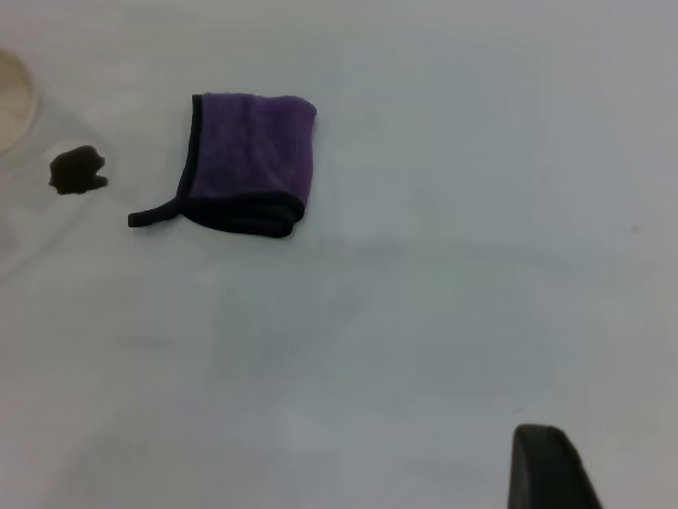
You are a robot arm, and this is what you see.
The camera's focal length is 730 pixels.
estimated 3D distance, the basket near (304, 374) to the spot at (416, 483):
Not found.
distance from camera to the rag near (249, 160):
56 centimetres.
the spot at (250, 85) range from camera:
64 centimetres.
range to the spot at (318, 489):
46 centimetres.
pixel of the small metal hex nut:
No small metal hex nut in this image.
